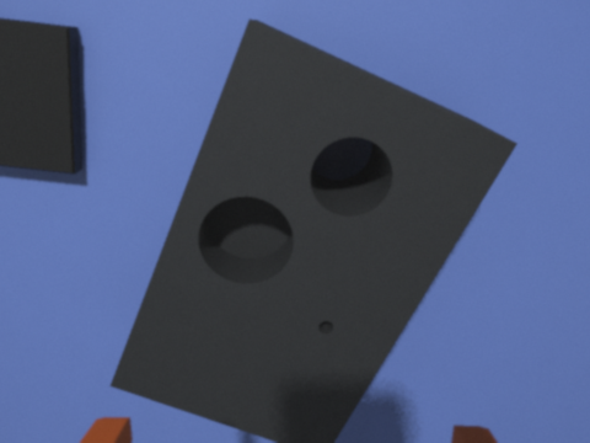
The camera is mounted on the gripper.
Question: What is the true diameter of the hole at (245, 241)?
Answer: 3.2 cm

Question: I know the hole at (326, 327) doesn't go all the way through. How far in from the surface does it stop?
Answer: 0.5 cm

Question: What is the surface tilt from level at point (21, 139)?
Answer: 0 degrees

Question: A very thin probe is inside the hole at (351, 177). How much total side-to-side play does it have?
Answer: 2.6 cm

